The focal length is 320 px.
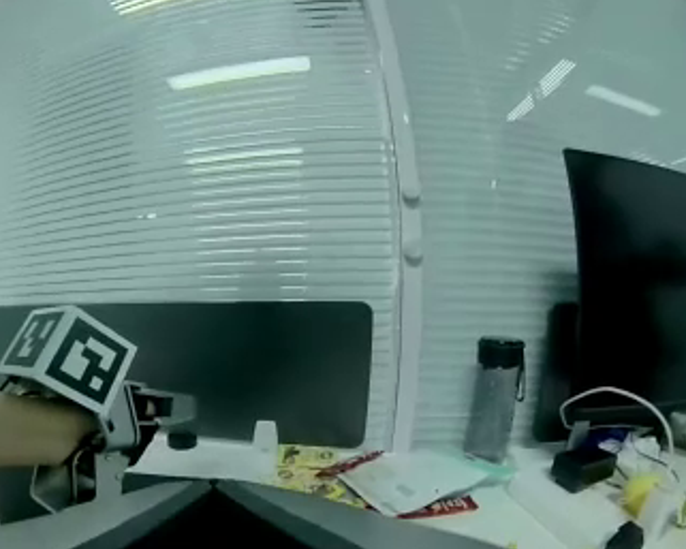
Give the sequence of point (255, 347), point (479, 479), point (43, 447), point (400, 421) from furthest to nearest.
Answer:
point (400, 421), point (255, 347), point (479, 479), point (43, 447)

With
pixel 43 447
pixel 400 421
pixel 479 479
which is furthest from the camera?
pixel 400 421

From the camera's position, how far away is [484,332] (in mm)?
571

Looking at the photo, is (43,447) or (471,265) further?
(471,265)

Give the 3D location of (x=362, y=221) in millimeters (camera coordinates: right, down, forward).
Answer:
(33, -87, 558)

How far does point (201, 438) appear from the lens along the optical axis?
470mm

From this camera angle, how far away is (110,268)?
497mm

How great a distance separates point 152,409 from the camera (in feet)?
0.776

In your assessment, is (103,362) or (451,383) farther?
(451,383)

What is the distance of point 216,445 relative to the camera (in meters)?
0.473

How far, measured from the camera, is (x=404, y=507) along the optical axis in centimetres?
33.6

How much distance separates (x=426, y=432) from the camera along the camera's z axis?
54.2cm

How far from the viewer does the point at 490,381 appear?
50.4 centimetres

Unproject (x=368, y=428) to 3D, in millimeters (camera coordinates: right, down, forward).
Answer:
(55, 257, 533)

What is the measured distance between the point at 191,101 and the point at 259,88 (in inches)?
5.12

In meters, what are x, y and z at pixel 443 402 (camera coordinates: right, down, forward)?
(0.180, 0.210, 0.552)

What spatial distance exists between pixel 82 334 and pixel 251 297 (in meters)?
0.352

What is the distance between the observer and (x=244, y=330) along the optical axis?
0.484 metres

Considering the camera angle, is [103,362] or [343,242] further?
[343,242]

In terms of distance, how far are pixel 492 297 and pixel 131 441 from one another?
571mm

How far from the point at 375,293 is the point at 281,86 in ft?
1.315

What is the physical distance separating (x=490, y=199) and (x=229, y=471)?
2.008 feet

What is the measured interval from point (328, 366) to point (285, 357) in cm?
6.8
